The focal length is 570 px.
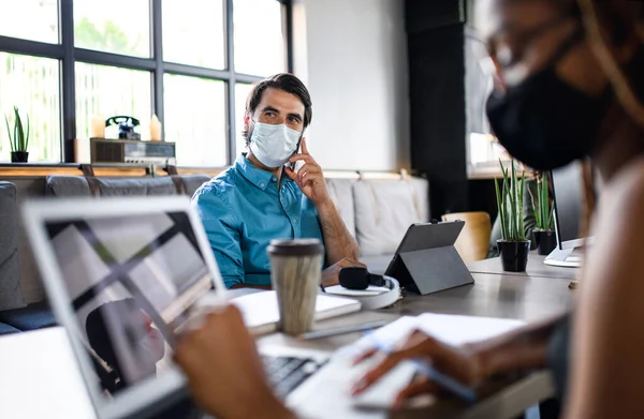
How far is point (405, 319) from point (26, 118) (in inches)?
124

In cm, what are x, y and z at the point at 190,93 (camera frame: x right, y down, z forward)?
(-101, -89, 434)

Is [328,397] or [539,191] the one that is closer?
[328,397]

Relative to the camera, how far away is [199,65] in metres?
4.36

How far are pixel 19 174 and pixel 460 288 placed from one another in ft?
8.96

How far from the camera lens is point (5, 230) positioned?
2.55 meters

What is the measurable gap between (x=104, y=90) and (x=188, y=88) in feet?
2.32

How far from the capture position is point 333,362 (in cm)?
72

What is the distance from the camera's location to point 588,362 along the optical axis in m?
0.47

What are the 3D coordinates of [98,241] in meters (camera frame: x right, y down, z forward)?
(-0.25, 0.04, 0.64)

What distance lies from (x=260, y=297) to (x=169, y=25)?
3.59 metres

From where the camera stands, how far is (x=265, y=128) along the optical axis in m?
2.02

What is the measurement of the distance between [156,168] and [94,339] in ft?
10.6

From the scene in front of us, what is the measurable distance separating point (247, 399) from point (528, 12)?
18.6 inches

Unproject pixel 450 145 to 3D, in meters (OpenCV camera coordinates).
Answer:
(1.24, -0.62, 5.48)

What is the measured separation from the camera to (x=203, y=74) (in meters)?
4.33

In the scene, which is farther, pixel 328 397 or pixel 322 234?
pixel 322 234

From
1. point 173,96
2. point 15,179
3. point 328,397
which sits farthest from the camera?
point 173,96

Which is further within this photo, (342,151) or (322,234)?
(342,151)

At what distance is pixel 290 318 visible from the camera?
88 cm

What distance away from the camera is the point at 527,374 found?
67 cm

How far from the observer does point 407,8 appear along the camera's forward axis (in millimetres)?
5805

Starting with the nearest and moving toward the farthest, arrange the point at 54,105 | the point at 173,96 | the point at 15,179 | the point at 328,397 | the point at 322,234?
the point at 328,397 → the point at 322,234 → the point at 15,179 → the point at 54,105 → the point at 173,96
